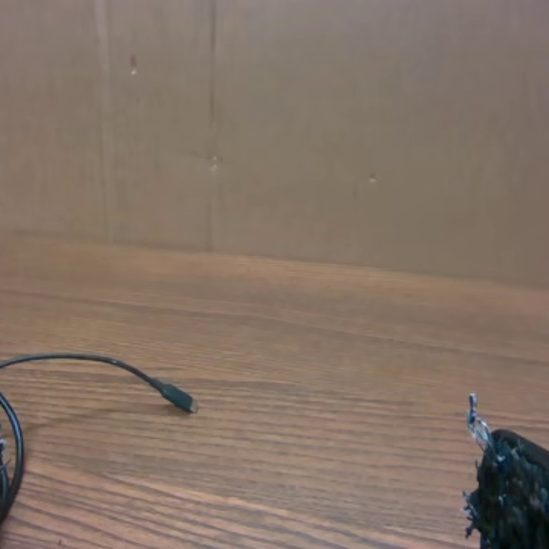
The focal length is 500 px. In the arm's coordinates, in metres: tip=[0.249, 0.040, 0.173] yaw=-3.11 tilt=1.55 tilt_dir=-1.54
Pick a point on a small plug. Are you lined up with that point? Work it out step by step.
Small plug: at (171, 391)
Where the gripper would land if lowered vertically: below the image
Offset right in the image ≈ -0.052 m
Offset up in the image ≈ 0.236 m
Image right, in the arm's axes = (cos(yaw), sin(yaw)) = (cos(-3.11), sin(-3.11)) = (-1.000, -0.032)
Image up, in the arm's axes = (-sin(yaw), cos(yaw)) = (0.032, -1.000)
Move = offset right × image right + offset up × image up = -0.052 × (-1.000, -0.032) + 0.236 × (0.032, -1.000) = (0.060, -0.234) m
Goal = tip + move = (0.249, 0.040) + (0.060, -0.234) = (0.309, -0.194) m
Length of the move = √(0.060² + (-0.234)²) = 0.242 m
Lined up (within 0.02 m)? 0.242 ≥ 0.02, so no
